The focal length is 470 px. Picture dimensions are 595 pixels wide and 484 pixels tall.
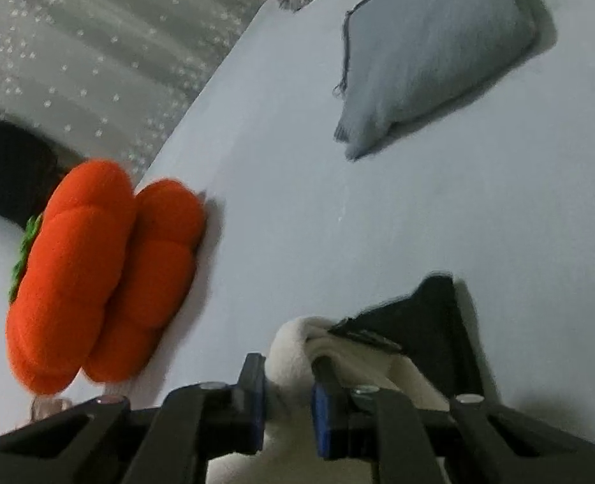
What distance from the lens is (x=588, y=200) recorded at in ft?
0.675

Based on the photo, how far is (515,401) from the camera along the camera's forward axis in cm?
19.3

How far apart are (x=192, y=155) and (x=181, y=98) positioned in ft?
4.990

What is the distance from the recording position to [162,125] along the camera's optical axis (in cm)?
250.4

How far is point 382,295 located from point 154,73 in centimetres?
236.8

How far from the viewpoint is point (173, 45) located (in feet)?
7.363

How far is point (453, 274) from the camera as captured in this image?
0.267 m

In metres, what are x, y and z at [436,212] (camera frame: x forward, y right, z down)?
(0.304, 0.092, -0.019)

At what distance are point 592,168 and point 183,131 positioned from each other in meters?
1.313

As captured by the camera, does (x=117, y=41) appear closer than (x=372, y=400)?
No

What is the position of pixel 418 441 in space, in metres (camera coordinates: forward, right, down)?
(0.074, 0.021, 0.034)

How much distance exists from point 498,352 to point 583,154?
115 mm

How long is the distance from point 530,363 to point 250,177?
501 mm

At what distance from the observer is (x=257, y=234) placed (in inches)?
21.14

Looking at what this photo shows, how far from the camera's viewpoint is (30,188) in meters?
2.360

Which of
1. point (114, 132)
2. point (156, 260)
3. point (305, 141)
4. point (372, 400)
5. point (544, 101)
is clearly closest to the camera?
point (372, 400)

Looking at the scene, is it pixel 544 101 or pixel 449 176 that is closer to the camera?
pixel 544 101

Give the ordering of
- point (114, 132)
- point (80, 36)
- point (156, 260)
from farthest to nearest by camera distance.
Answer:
point (114, 132)
point (80, 36)
point (156, 260)

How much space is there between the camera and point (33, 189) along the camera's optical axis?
236.9cm

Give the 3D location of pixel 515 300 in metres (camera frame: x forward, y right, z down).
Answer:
(0.221, 0.111, 0.029)

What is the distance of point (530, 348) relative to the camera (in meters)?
0.200

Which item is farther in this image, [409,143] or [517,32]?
[409,143]

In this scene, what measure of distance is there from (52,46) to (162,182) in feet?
6.555
